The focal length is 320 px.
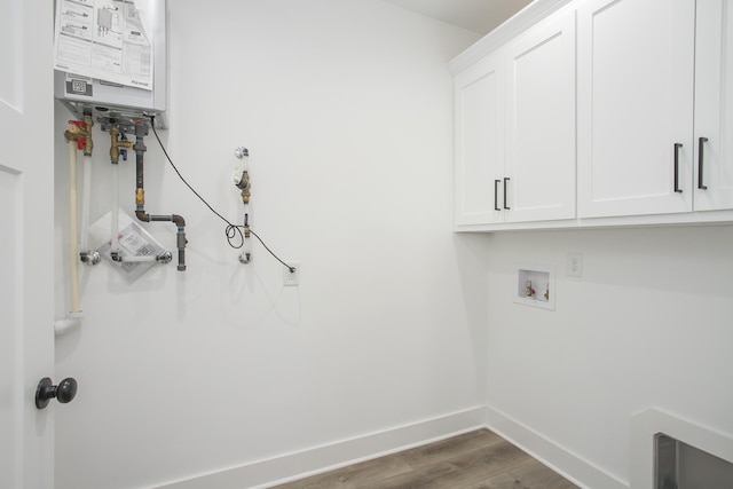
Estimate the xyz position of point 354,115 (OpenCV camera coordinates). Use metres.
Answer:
(-0.07, -0.76, 1.90)

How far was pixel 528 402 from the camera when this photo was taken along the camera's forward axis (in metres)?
2.01

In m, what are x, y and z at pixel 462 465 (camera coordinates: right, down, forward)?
(0.55, 1.27, 1.85)

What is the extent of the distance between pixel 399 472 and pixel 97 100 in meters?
2.26

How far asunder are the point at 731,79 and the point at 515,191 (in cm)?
84

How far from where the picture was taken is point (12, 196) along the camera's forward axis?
2.31 ft

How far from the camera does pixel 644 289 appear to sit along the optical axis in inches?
58.4

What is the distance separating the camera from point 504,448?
2.01 metres

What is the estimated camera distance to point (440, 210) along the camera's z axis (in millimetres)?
2156

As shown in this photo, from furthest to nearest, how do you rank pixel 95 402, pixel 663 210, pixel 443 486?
pixel 443 486
pixel 95 402
pixel 663 210

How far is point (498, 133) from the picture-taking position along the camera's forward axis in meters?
1.84

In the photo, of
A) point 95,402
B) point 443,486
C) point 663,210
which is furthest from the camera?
point 443,486

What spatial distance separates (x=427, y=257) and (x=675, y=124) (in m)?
1.29

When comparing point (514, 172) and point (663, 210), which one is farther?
point (514, 172)

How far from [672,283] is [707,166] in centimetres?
56

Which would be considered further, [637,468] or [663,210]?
[637,468]

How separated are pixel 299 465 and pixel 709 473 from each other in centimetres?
187

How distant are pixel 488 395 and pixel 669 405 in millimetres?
1059

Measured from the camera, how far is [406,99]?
2.04 metres

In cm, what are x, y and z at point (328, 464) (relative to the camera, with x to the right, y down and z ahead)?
(-22, 124, 182)

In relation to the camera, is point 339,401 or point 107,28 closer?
point 107,28

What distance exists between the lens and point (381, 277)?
199 cm

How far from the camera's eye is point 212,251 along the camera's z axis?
1613 millimetres
